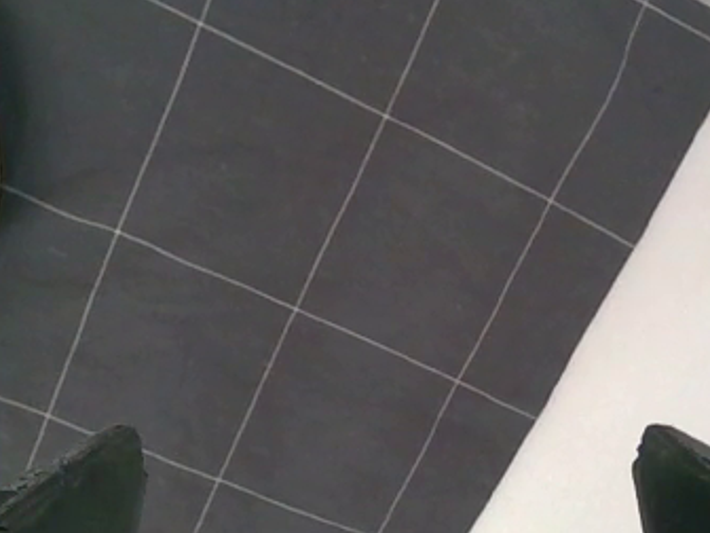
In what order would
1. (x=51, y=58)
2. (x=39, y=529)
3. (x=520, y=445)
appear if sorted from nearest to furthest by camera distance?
(x=39, y=529) → (x=51, y=58) → (x=520, y=445)

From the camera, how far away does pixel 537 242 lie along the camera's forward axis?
0.391 m

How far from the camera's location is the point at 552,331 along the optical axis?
0.401m

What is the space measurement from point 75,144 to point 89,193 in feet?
0.069

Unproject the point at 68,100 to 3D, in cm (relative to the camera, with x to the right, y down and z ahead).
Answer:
(-12.0, -6.9, 36.2)

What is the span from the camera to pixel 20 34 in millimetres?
355

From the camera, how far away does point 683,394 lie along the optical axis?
0.416m

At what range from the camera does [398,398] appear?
1.324 ft

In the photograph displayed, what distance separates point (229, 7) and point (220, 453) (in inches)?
8.06

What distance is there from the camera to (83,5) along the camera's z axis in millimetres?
354

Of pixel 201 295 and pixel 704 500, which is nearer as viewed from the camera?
pixel 704 500

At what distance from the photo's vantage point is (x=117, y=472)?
0.435 ft

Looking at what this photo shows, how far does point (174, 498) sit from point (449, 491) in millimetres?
139

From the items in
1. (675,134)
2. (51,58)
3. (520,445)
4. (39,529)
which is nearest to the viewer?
(39,529)

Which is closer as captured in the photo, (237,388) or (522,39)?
(522,39)

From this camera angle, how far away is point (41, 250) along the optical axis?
0.374 metres

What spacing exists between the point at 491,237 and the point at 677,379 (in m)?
0.127

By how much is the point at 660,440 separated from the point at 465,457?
0.289 meters

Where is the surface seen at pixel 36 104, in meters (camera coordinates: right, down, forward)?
(-0.133, -0.067, 0.361)

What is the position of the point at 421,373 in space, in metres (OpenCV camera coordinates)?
(0.033, 0.053, 0.401)

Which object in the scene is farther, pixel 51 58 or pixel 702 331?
pixel 702 331

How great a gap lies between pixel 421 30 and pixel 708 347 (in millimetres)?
213

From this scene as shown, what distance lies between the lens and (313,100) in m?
0.369
